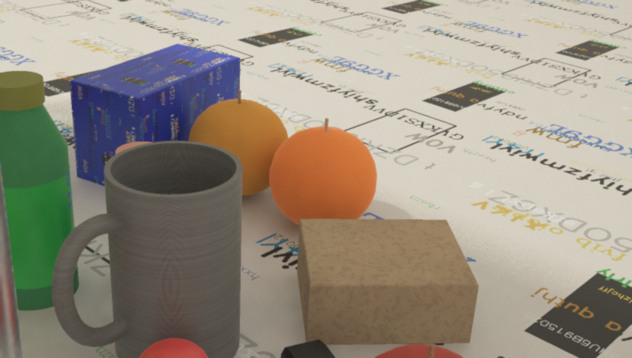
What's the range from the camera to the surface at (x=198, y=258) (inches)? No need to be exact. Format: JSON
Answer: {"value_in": 16}
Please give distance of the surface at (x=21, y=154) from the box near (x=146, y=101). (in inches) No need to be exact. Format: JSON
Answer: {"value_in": 6}
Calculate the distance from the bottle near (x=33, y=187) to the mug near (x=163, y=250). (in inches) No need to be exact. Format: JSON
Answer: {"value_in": 4}
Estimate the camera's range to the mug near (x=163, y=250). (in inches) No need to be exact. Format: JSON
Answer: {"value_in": 16}
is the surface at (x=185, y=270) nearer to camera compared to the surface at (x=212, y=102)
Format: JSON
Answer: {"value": true}
